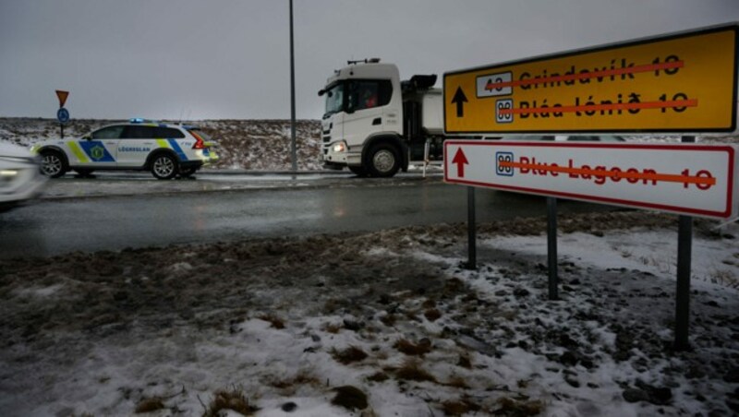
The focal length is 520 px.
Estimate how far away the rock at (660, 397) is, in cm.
237.3
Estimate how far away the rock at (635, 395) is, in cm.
239.1
